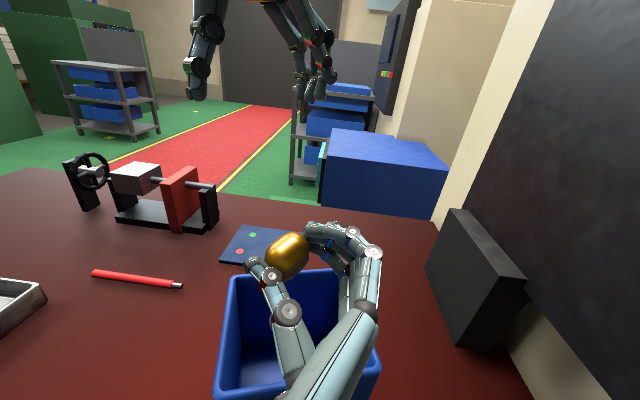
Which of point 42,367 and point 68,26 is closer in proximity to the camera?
point 42,367

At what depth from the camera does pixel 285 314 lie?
0.20 m

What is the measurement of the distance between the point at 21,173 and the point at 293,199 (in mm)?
1610

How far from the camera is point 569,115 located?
0.36m

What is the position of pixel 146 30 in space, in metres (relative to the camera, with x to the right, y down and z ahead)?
(-5.028, -4.912, 7.072)

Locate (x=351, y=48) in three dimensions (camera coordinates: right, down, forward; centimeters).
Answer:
(35.7, -171.9, 276.9)

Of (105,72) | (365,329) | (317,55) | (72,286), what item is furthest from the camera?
(105,72)

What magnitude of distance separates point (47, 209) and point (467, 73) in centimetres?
197.2

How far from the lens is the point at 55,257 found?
1.912 ft

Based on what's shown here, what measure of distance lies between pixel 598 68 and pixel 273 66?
25.901ft

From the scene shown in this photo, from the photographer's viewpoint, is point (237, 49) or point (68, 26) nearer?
point (68, 26)

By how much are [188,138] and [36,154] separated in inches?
69.34

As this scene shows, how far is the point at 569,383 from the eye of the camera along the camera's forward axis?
372 millimetres

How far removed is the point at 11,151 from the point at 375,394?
476.1 centimetres

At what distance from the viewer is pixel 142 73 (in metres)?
3.74

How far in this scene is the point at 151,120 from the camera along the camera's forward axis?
4.87 m

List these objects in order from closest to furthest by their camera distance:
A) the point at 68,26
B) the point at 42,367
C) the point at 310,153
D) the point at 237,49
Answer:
the point at 42,367, the point at 310,153, the point at 68,26, the point at 237,49

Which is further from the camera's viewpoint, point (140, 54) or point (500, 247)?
point (140, 54)

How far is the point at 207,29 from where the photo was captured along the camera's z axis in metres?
0.21

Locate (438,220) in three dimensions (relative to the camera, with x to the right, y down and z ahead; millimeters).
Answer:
(423, 73, 870)

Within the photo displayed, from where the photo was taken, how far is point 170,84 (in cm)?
759.2

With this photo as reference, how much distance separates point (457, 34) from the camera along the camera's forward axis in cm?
134.0

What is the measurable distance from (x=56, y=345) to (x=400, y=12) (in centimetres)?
230.3
